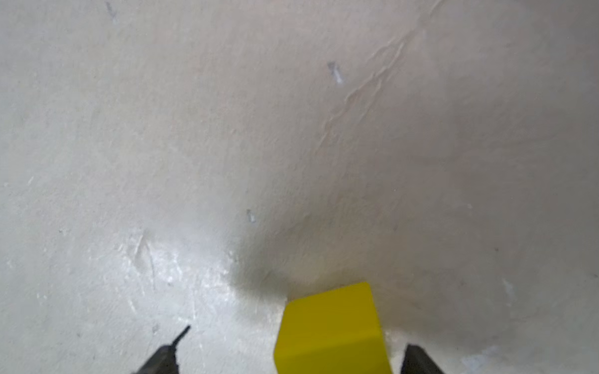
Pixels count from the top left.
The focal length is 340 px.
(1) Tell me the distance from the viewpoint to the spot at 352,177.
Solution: ~112 mm.
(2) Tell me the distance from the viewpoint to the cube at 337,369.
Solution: ~89 mm.
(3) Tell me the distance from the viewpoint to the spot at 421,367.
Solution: ~86 mm.
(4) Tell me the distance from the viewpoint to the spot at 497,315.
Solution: ~116 mm.
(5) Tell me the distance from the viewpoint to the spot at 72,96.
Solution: ~116 mm.
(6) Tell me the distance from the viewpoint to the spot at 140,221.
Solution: ~122 mm.
